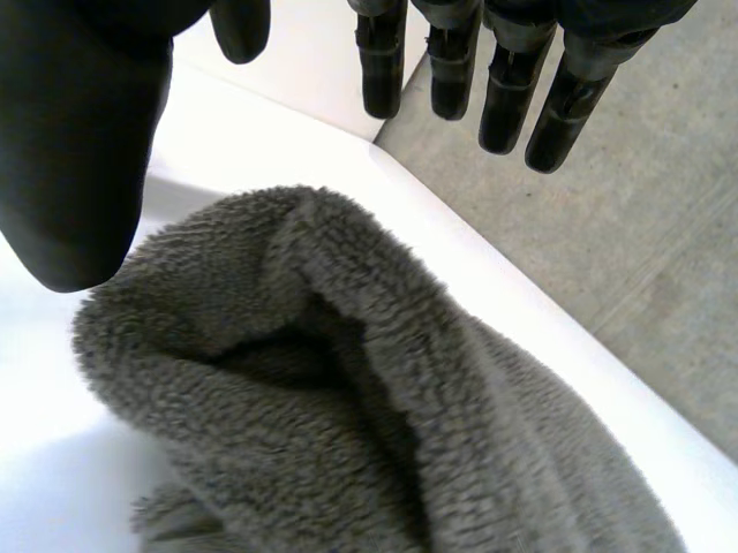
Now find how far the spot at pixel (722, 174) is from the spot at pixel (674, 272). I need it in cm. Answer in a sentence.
As the crow flies, the spot at pixel (674, 272) to the spot at pixel (722, 174) is 12.9 centimeters.
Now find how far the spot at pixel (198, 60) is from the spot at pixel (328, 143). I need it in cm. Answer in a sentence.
As the crow flies, the spot at pixel (328, 143) to the spot at pixel (198, 60) is 22.7 centimeters.
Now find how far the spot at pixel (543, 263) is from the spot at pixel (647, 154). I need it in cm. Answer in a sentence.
As the crow flies, the spot at pixel (647, 154) to the spot at pixel (543, 263) is 20.0 centimeters.
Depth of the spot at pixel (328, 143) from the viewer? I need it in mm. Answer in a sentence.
The spot at pixel (328, 143) has a depth from the camera of 730 millimeters.
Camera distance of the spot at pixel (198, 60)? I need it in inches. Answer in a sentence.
The spot at pixel (198, 60) is at a depth of 26.8 inches.
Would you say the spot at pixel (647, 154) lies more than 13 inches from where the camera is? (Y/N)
Y
